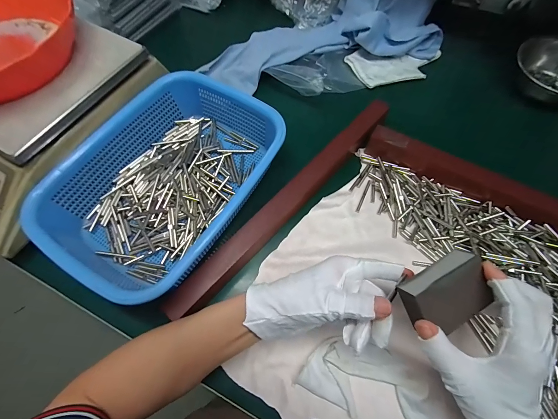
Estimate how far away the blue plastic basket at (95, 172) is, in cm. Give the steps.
Edge pixels: (232, 88), (71, 276)
Physical span ≈ 31.9 cm
Apparent span = sqrt((232 - 71)^2 + (276 - 88)^2) = 248 px
Focal length ≈ 270 px
Distance from the camera = focal length * physical span / apparent span = 270 * 31.9 / 248 = 34.7 cm
